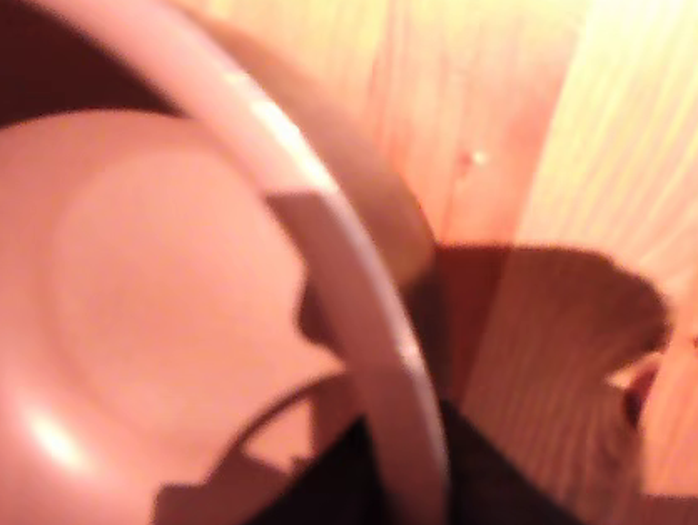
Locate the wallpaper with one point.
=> This photo doesn't show any wallpaper.
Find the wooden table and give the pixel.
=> (640,101)
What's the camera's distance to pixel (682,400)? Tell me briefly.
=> Depth: 18.6 centimeters.
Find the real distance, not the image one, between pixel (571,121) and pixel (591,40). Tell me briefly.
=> 1.8 centimeters or so.
